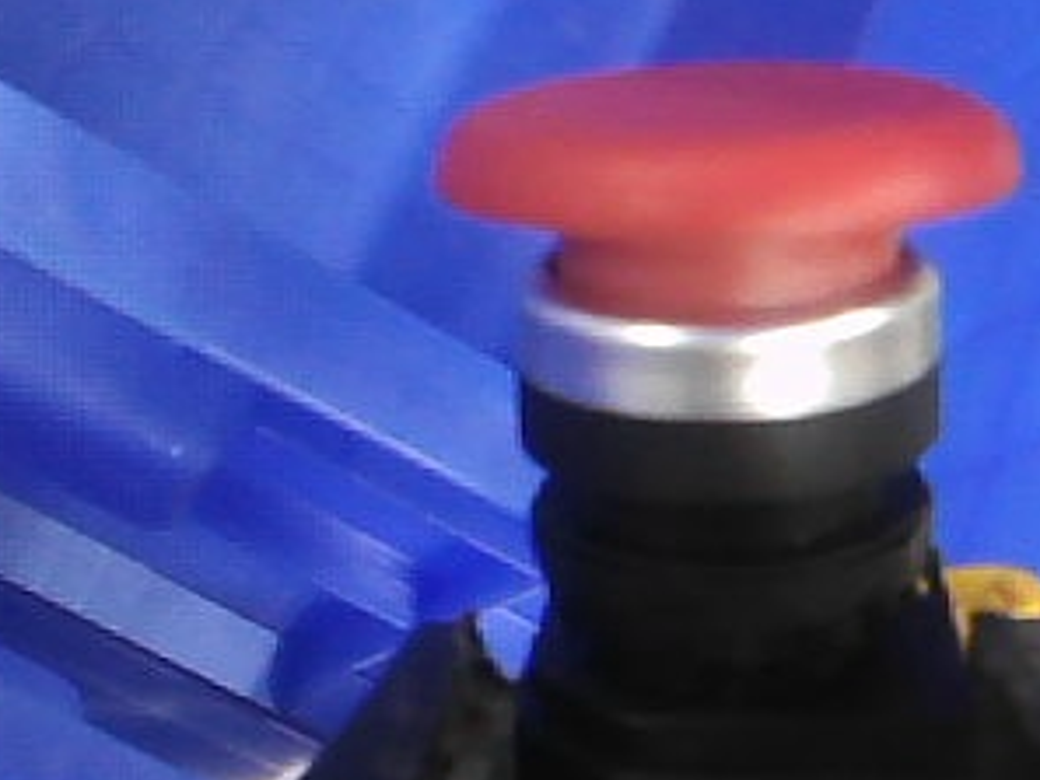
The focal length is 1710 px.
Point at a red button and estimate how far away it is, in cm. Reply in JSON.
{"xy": [719, 197], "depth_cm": 9.7}
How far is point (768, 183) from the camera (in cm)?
9.8
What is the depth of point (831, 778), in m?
0.11
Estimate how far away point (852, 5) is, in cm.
44.1
